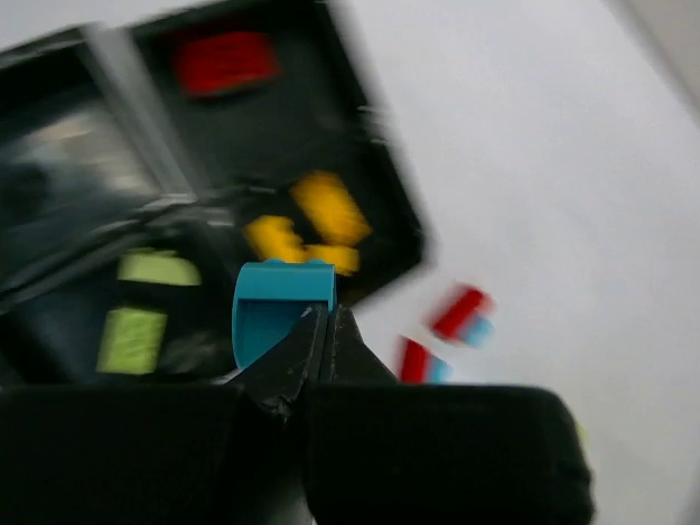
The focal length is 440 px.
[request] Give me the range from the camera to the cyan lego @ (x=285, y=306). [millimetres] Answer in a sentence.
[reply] The distance from the camera to the cyan lego @ (x=285, y=306) comes out to 155mm.
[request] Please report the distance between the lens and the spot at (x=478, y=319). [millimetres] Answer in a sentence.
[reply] The camera is separated from the spot at (x=478, y=319) by 468mm.
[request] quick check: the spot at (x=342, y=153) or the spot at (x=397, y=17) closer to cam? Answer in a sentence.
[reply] In the depth comparison of the spot at (x=342, y=153) and the spot at (x=397, y=17), the closer one is the spot at (x=342, y=153).
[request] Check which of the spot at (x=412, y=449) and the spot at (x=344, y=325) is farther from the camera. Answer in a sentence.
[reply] Depth comparison of the spot at (x=412, y=449) and the spot at (x=344, y=325): the farther is the spot at (x=344, y=325).
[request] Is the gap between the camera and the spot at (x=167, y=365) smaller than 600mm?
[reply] yes
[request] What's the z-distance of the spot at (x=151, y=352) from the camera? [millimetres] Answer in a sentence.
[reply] The range from the camera to the spot at (x=151, y=352) is 341mm.
